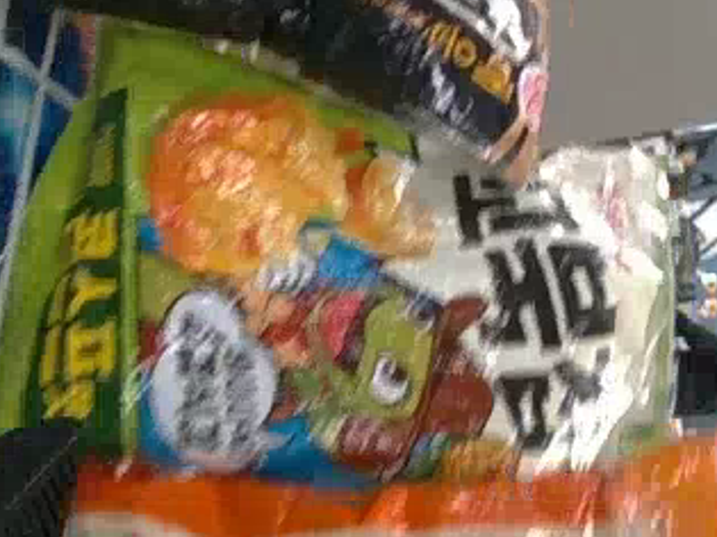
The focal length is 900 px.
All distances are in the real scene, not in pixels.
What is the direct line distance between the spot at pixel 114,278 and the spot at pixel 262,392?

Around 57mm

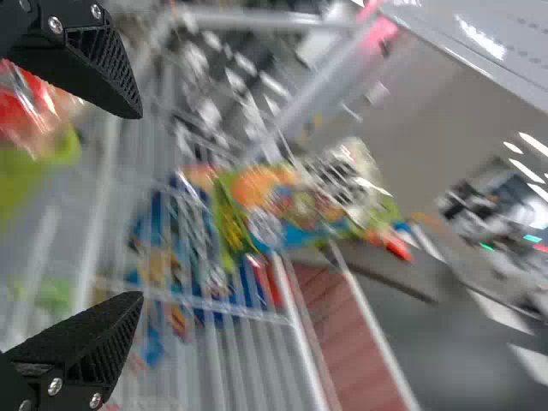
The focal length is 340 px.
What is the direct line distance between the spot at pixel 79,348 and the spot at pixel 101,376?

Around 18mm

